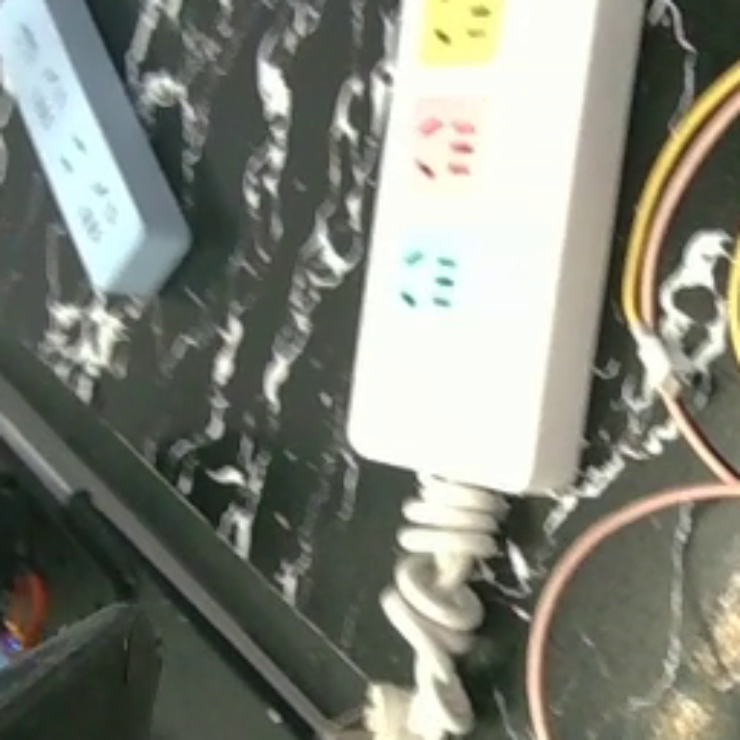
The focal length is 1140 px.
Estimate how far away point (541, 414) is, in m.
0.339
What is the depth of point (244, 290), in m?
0.469
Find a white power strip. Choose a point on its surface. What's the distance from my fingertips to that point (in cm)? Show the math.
Where the fingertips would meet: pixel (480, 625), depth ≈ 14.9 cm
White power strip: pixel (125, 221), depth ≈ 47.6 cm
Forward = object depth − fingertip depth = 47.6 − 14.9 = 32.7 cm
Right of the fingertips ≈ -15.3 cm
Down from the fingertips ≈ -12.7 cm
Straight-line distance = √(forward² + right² + down²) = √(32.7² + (-15.3)² + (-12.7)²) = 38.3 cm
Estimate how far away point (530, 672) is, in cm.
37.6
